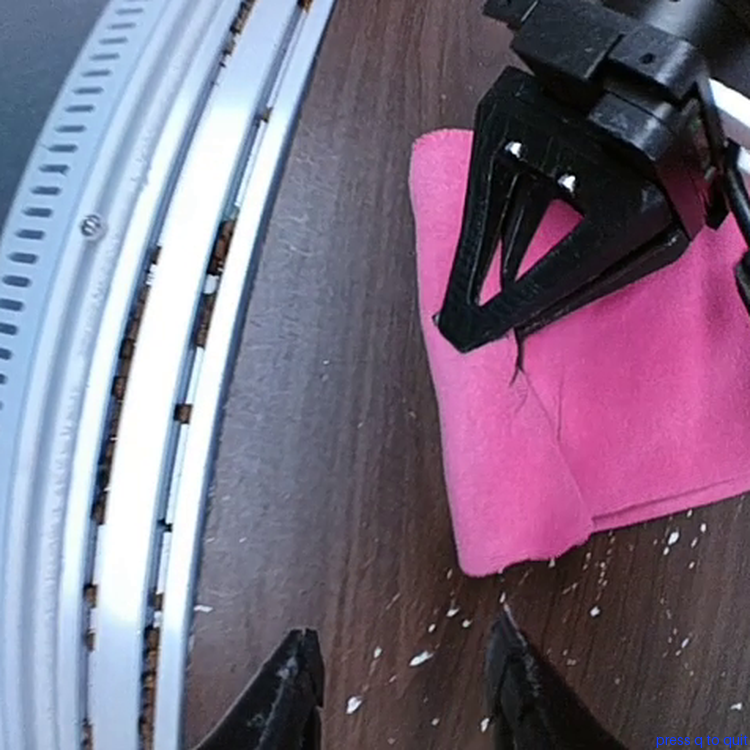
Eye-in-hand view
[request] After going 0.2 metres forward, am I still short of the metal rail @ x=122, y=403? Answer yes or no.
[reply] No
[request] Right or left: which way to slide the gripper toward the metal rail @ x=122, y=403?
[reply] left
